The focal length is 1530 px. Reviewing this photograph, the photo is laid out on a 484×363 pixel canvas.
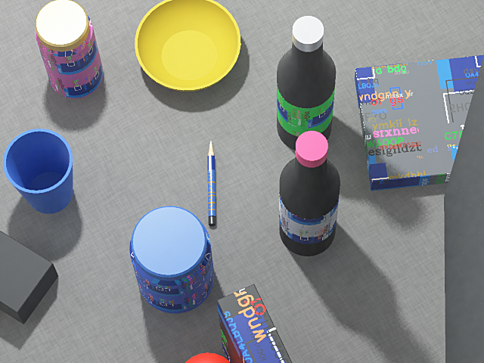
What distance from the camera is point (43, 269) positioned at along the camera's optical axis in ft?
5.190

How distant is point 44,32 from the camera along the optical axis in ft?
5.201

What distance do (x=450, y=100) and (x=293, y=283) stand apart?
26.2cm

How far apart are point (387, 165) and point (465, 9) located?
224 mm

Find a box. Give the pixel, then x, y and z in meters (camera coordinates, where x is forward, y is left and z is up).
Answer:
[23, 278], at (1.579, 0.225, -0.100)

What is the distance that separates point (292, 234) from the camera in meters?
1.579

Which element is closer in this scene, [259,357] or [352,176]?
[259,357]

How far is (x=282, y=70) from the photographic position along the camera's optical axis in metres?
1.539

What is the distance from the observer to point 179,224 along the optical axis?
4.973 feet

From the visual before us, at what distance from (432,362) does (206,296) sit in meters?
0.244

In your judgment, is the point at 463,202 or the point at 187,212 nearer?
the point at 463,202

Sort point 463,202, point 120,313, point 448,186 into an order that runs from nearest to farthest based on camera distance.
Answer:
point 463,202 < point 448,186 < point 120,313

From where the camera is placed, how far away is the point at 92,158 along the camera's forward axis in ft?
5.492

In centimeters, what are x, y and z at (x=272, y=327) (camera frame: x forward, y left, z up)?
(142.2, -2.8, -13.5)

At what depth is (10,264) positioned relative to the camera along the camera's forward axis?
158.5cm

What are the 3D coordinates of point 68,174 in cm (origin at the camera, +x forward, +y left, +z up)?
(157.1, 17.8, 0.7)

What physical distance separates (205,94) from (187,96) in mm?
20

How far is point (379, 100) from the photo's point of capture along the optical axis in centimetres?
166.1

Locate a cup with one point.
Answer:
(41, 169)
